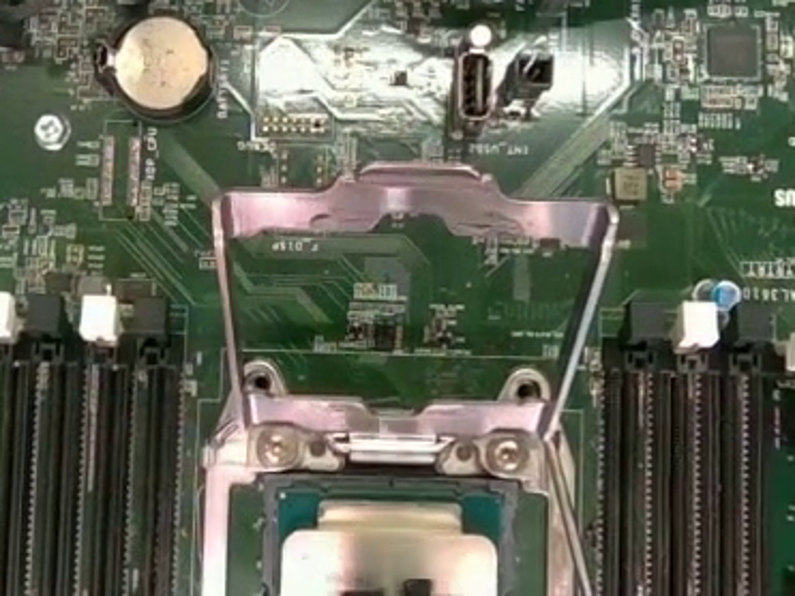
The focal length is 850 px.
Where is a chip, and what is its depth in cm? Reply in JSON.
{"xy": [733, 43], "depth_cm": 18.3}
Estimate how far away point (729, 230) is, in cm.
18.0
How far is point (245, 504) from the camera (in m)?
0.173
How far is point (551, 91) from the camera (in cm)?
18.2
